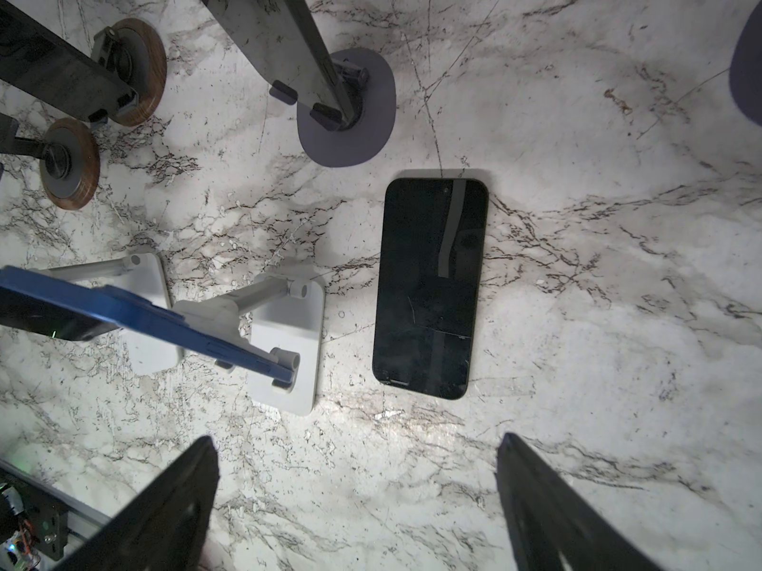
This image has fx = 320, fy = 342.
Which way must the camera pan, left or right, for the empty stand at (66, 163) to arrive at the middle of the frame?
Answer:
left
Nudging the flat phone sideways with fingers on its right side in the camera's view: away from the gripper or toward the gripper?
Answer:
toward the gripper
